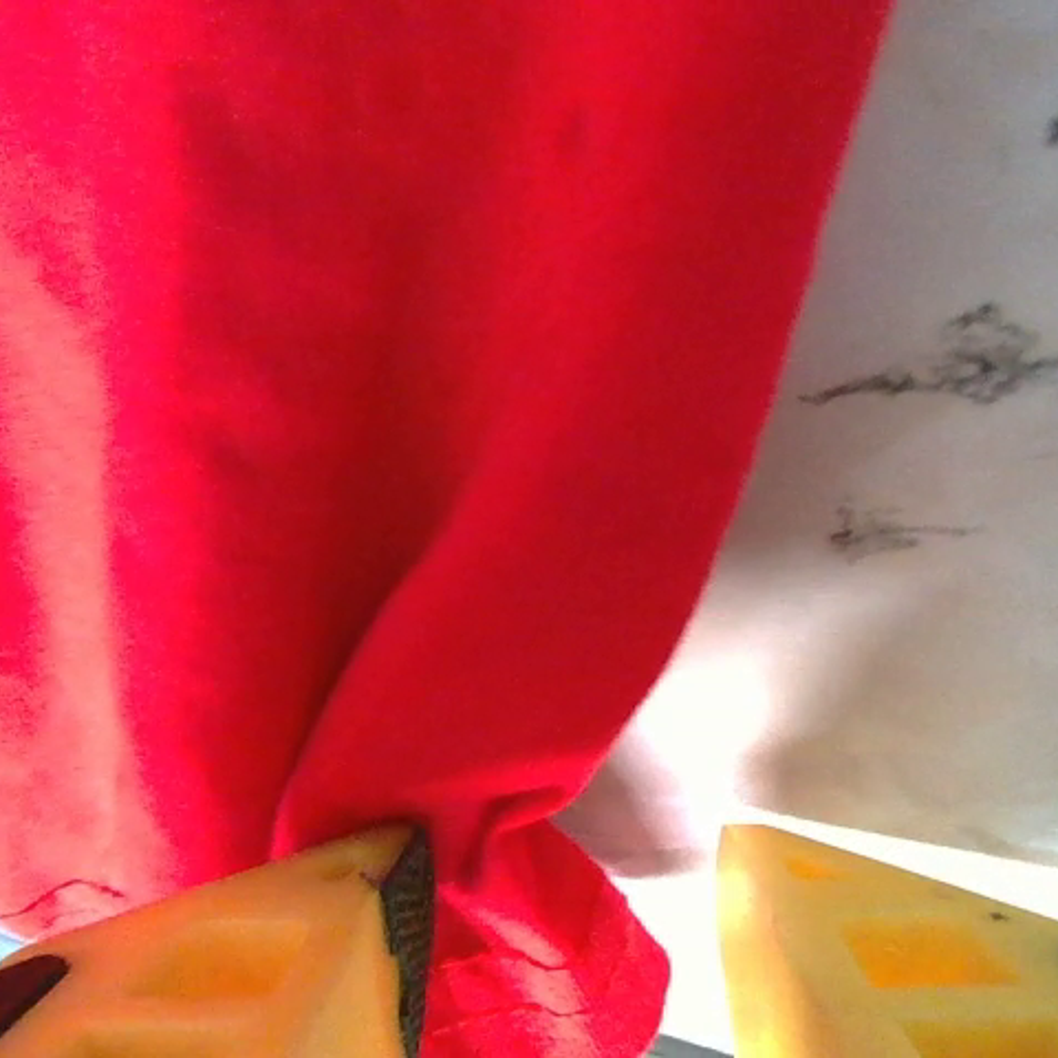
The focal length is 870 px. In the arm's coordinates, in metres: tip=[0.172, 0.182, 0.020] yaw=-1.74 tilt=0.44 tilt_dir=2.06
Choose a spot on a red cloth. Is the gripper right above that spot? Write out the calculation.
Red cloth: pixel (325, 347)
Going straight down, the gripper lands at: (577, 854)
Error right in the picture ≈ -0.024 m
Error up in the picture ≈ 0.055 m
Picture right, in the arm's axes = (cos(yaw), sin(yaw)) = (cos(-1.74), sin(-1.74)) = (-0.168, -0.986)
Picture up, in the arm's axes = (-sin(yaw), cos(yaw)) = (0.986, -0.168)
Move = error right * picture right + error up * picture up = -0.024 * (-0.168, -0.986) + 0.055 * (0.986, -0.168) = (0.058, 0.014) m
Goal = tip + move = (0.172, 0.182) + (0.058, 0.014) = (0.230, 0.196) m
Length of the move = sqrt(0.058^2 + 0.014^2) = 0.060 m
Lined up (within 0.02 m)? 0.060 >= 0.02, so no
